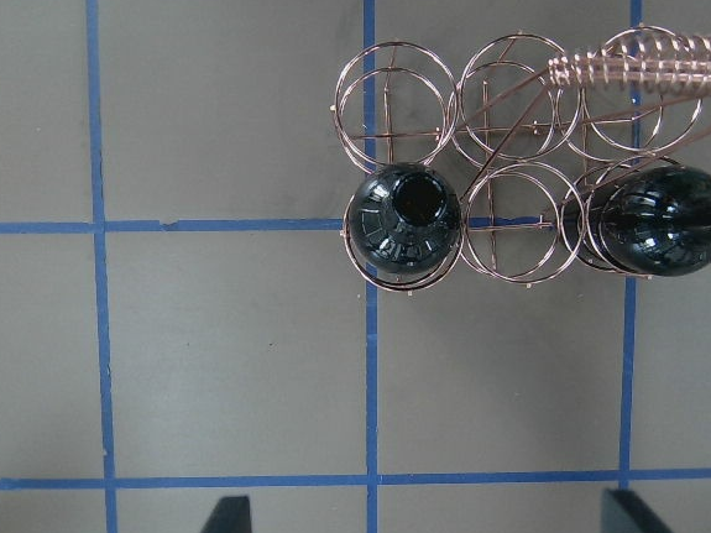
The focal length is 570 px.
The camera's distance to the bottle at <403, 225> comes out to 27 cm.
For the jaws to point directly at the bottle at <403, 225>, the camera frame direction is up.
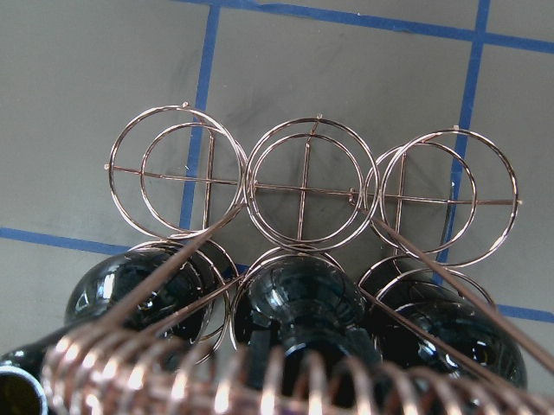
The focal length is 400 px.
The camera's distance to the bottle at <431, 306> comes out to 23 cm.
